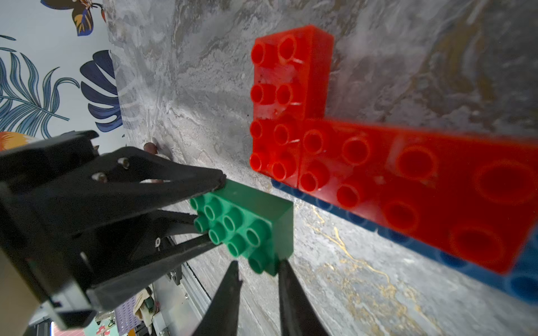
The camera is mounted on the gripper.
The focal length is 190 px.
horizontal and vertical end effector correction for the green brick - left 0.8 cm, then up 1.9 cm
distance camera to the green brick - 10.0 cm
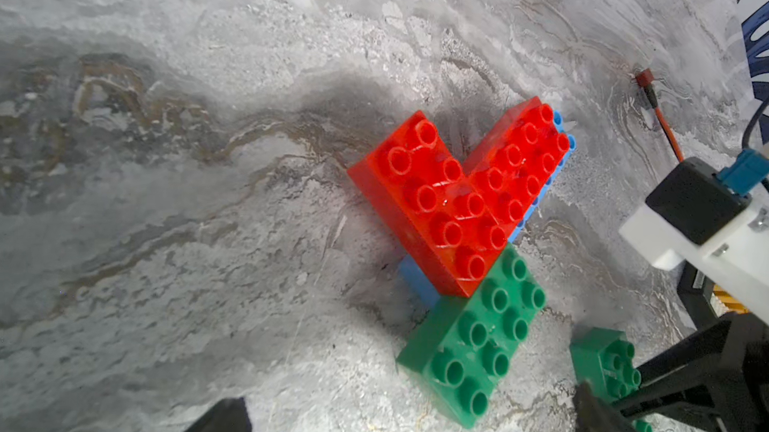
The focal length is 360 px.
distance camera to the green brick seen at [457, 355] - 13.1 cm
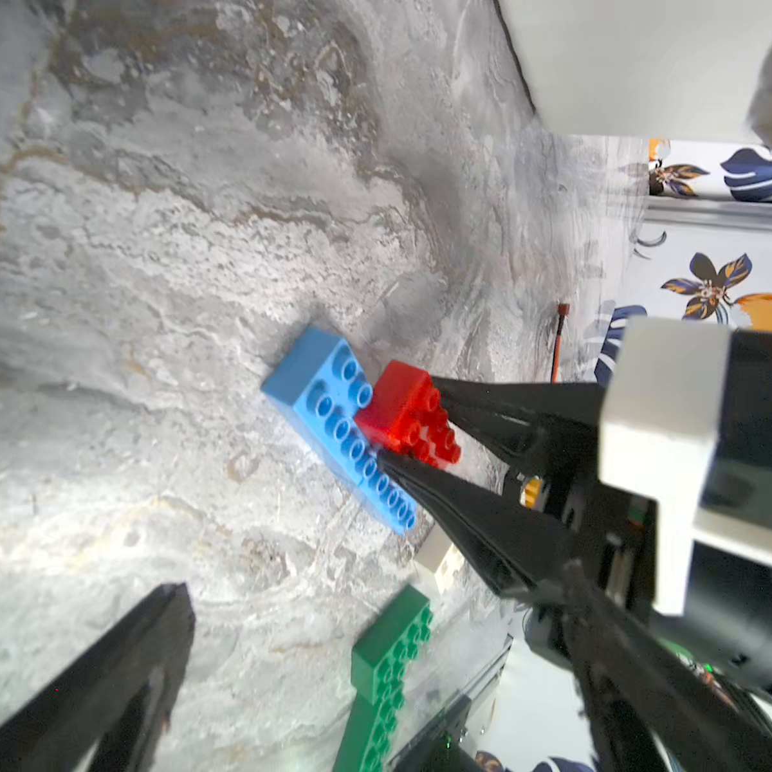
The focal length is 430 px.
distance camera to the green brick seen at [385, 650] - 27.0 cm
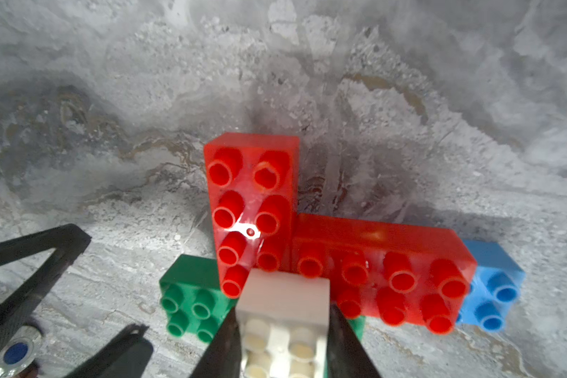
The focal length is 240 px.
distance camera to the green brick seen at [194, 302] - 10.4 cm
